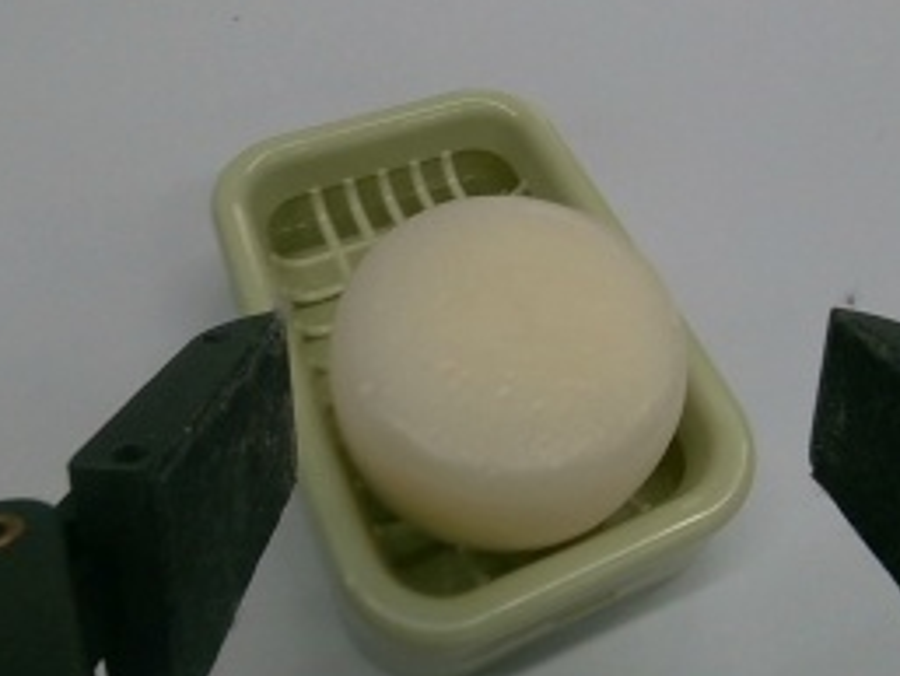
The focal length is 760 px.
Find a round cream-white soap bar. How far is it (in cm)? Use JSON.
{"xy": [509, 341], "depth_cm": 13.6}
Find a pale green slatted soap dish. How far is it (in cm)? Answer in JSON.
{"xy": [446, 604], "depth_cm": 12.8}
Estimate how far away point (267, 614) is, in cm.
15.5
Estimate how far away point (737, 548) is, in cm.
16.9
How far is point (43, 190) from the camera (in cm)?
20.9
